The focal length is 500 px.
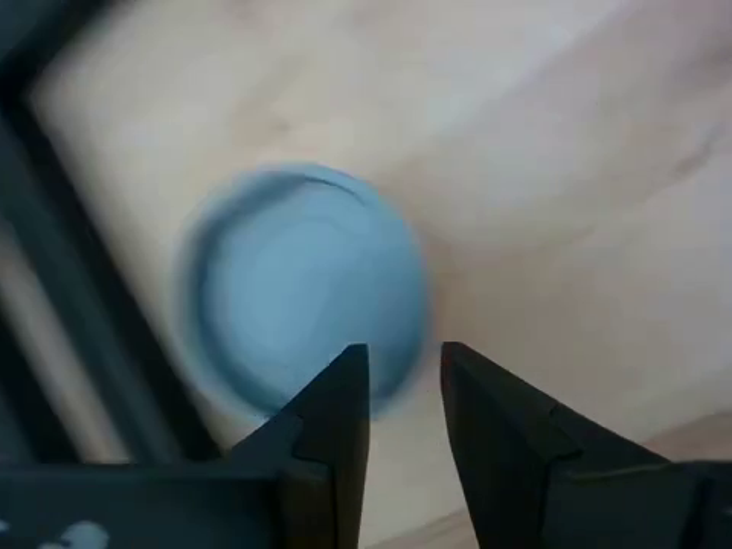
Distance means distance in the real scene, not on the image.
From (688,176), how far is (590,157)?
2.2 cm

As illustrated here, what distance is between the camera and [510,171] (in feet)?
0.413

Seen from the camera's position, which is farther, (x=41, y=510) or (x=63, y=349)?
(x=63, y=349)

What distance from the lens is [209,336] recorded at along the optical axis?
0.463 ft

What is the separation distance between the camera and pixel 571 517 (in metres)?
0.054

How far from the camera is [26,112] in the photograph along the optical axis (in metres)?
0.163

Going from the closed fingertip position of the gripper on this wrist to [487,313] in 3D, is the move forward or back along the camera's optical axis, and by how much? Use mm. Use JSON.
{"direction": "forward", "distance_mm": 21}

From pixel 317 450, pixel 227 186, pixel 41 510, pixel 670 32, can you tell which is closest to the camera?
pixel 41 510

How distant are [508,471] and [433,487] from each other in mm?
77

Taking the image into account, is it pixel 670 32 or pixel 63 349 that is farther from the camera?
pixel 63 349

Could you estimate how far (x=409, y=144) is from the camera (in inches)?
5.20

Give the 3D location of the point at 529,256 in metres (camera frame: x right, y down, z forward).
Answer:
(0.042, -0.004, 0.127)

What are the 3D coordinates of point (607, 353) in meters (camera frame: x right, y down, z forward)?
(0.060, 0.020, 0.124)

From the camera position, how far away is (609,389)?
12.5cm

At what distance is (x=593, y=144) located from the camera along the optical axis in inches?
4.73

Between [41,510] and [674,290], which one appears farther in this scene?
[674,290]

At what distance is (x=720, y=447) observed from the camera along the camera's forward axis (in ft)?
0.391

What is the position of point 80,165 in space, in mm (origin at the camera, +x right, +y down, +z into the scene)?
(-95, -36, 162)

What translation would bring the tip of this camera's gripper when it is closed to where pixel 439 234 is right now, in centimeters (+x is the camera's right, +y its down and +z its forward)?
(1.1, -3.1, 2.3)

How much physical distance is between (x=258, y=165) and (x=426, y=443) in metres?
0.093

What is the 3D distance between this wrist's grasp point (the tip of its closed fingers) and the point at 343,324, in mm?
28

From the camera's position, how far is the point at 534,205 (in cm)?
12.5

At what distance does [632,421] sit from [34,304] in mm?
189

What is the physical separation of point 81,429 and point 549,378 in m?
0.152

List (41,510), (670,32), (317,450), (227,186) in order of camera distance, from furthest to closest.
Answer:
(227,186)
(670,32)
(317,450)
(41,510)

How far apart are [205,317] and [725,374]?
0.134 meters

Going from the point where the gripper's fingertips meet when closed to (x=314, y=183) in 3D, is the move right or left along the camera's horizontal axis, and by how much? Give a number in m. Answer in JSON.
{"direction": "left", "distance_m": 0.022}
